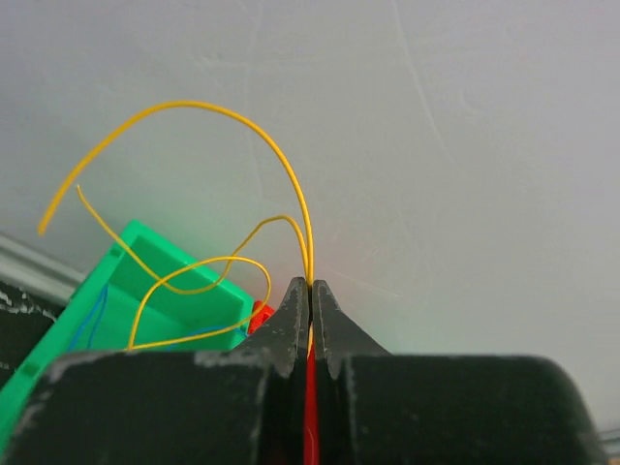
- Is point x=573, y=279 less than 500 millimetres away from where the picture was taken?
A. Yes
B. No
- A. Yes
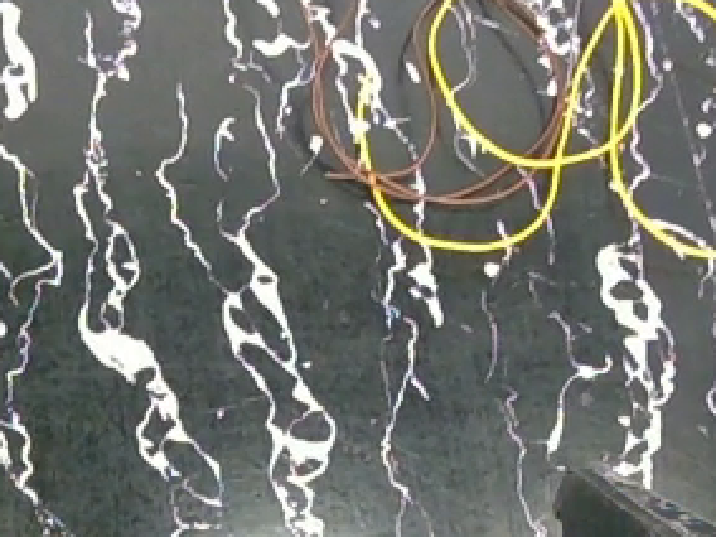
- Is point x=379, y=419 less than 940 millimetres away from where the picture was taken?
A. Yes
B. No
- A. Yes
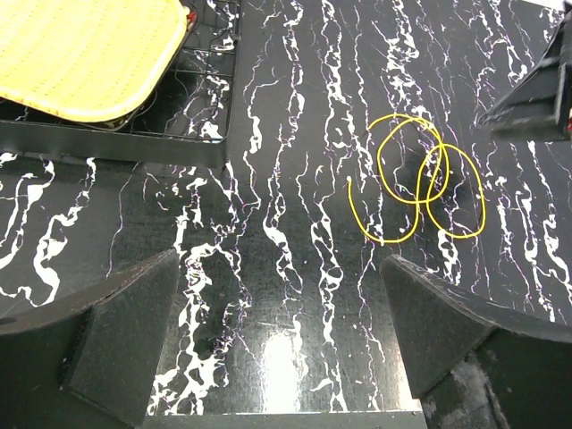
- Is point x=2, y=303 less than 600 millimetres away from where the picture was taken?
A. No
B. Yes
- B. Yes
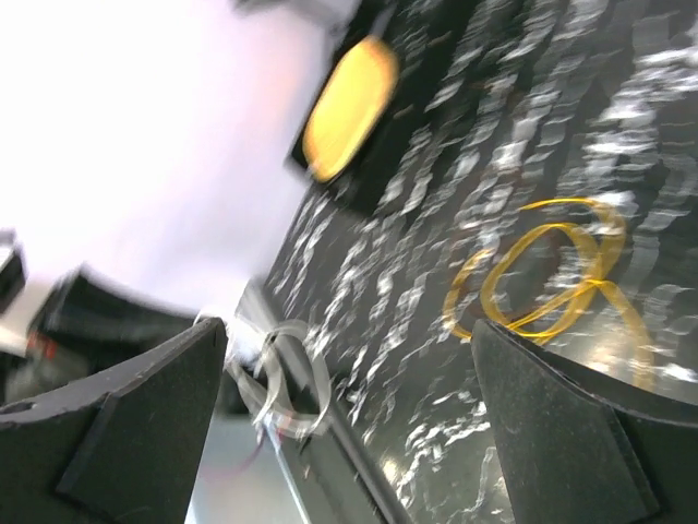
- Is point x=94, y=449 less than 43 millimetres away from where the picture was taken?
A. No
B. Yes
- A. No
